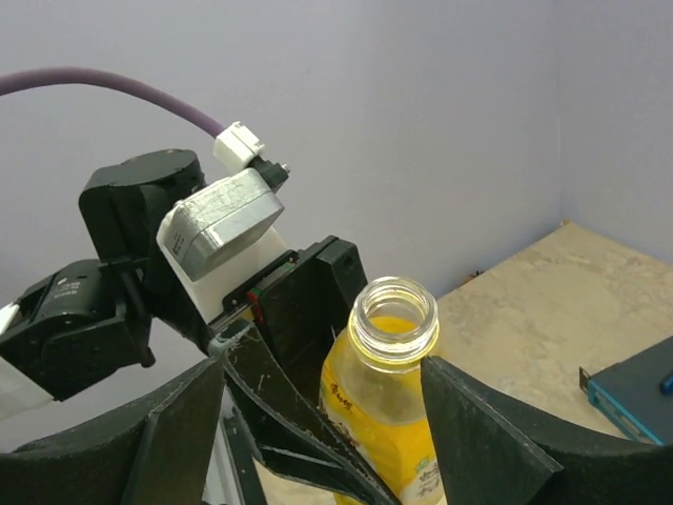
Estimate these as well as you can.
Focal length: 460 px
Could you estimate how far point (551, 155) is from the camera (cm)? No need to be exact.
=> Approximately 82 centimetres.
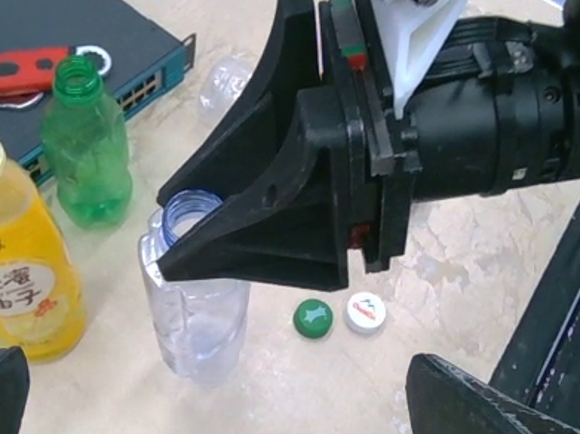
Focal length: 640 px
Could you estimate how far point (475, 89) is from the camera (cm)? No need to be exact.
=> Approximately 22 centimetres.
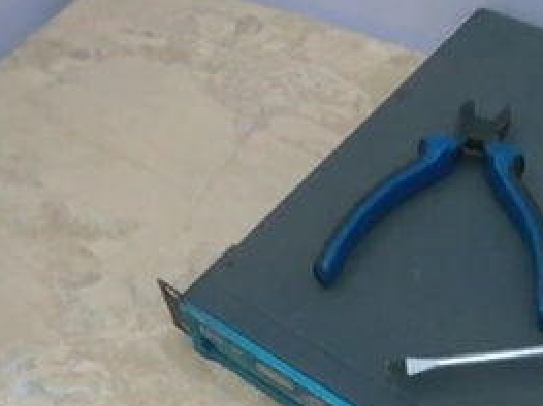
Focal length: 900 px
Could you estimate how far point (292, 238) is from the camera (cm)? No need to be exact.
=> Approximately 48 centimetres.
